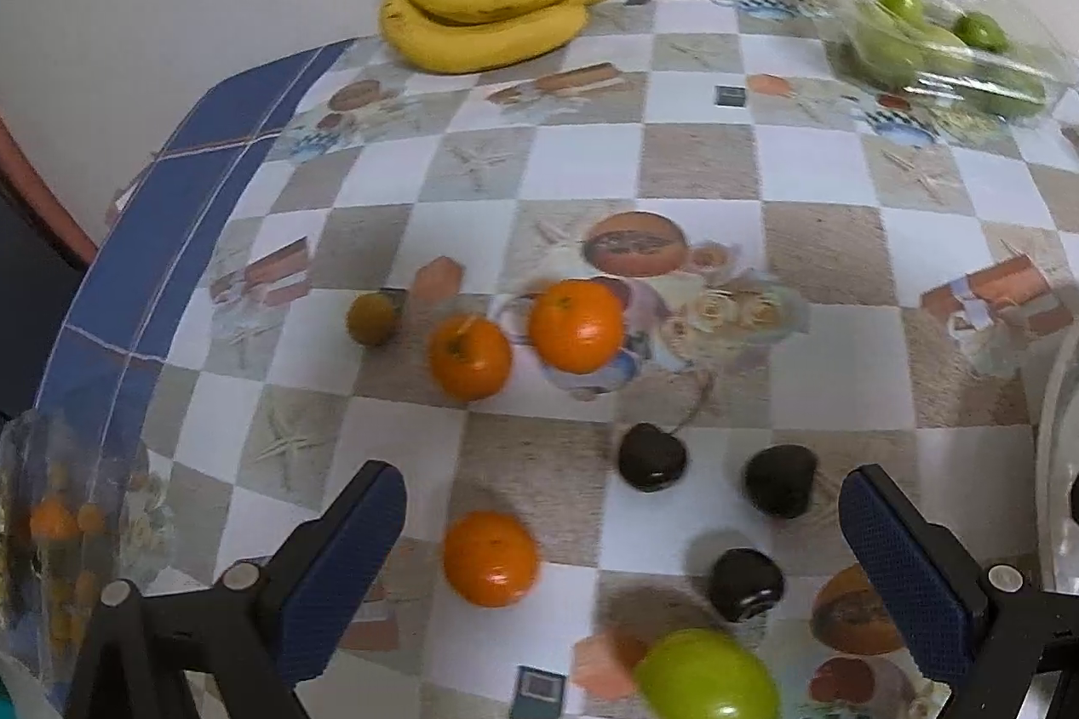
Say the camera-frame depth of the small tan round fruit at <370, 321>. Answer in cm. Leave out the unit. 23.5
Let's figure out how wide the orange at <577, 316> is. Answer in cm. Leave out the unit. 3.9
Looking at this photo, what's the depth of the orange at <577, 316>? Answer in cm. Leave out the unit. 20.8
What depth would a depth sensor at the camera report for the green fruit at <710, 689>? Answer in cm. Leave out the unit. 13.3
